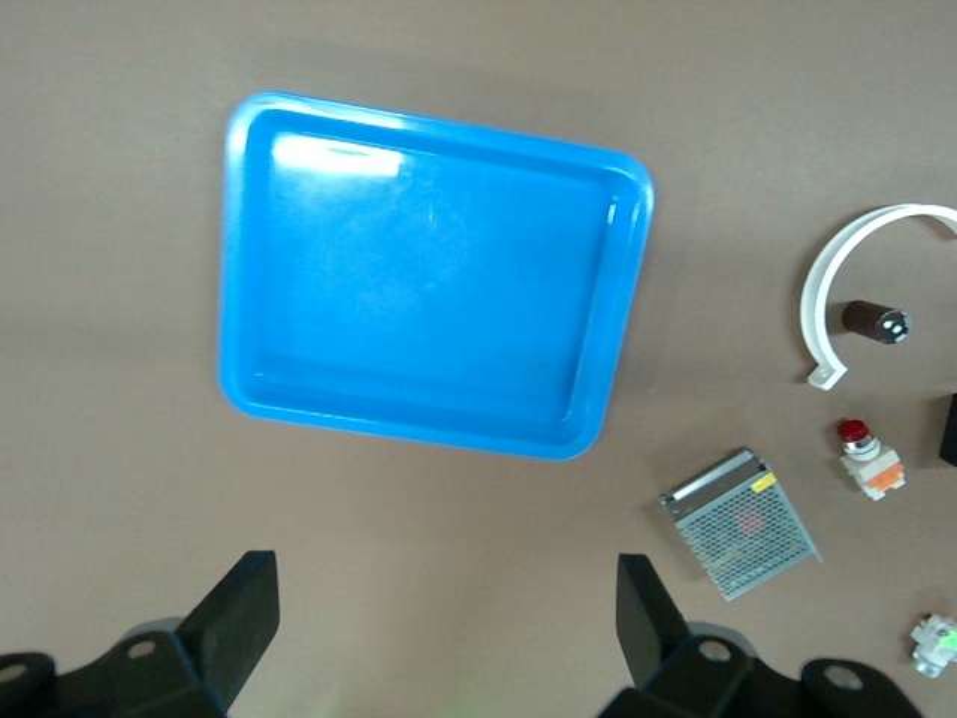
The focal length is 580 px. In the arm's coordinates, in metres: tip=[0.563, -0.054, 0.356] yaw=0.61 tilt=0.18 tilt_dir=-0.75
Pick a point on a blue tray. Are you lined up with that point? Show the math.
Blue tray: at (429, 275)
Going straight down, the gripper lands at: (455, 331)
Error right in the picture ≈ -0.020 m
Error up in the picture ≈ 0.050 m
Picture right, in the arm's axes = (cos(yaw), sin(yaw)) = (cos(0.61), sin(0.61)) = (0.820, 0.573)
Picture up, in the arm's axes = (-sin(yaw), cos(yaw)) = (-0.573, 0.820)
Move = error right * picture right + error up * picture up = -0.020 * (0.820, 0.573) + 0.050 * (-0.573, 0.820) = (-0.045, 0.030) m
Target = tip + move = (0.563, -0.054) + (-0.045, 0.030) = (0.518, -0.024) m
Distance to move = sqrt((-0.045)^2 + 0.030^2) = 0.054 m
Lined up (within 0.02 m)? 0.054 >= 0.02, so no
